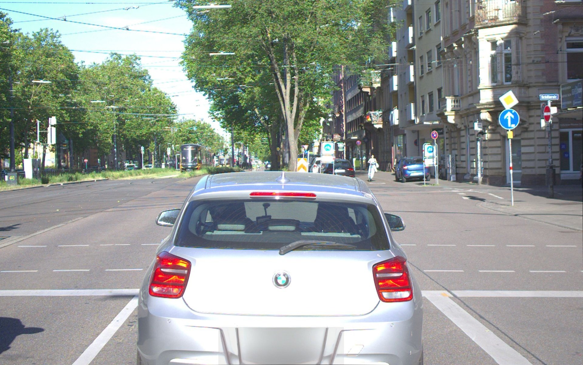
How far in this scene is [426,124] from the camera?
225 ft

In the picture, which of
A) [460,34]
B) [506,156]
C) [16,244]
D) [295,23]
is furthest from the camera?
[295,23]

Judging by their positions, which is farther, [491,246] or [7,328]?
[491,246]

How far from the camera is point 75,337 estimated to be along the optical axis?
8.90 meters

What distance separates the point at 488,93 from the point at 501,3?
4.70 m

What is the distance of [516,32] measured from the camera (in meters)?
49.7

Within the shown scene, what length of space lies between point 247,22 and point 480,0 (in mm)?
20485

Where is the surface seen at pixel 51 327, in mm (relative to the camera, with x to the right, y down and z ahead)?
(-2141, 1320, 9348)

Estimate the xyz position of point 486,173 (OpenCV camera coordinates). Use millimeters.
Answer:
(10394, -290, 54867)

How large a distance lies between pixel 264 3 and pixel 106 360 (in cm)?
5503

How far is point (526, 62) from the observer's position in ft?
162

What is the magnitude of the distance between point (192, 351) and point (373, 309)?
1.05m

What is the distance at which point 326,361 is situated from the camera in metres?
6.10

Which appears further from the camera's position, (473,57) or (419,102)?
(419,102)

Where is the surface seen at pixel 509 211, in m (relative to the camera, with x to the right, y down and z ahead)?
(6.16, 0.90, 29.18)

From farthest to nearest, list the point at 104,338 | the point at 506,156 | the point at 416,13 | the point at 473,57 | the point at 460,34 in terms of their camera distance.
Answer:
the point at 416,13 > the point at 460,34 > the point at 473,57 > the point at 506,156 > the point at 104,338

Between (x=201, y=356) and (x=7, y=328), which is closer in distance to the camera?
(x=201, y=356)

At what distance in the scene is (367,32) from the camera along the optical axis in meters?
63.8

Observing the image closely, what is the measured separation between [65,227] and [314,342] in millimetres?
16811

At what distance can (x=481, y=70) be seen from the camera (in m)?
55.2

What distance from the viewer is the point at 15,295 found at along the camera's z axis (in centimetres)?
1140

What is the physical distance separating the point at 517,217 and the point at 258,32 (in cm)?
3841

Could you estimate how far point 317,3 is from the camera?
62.8 meters
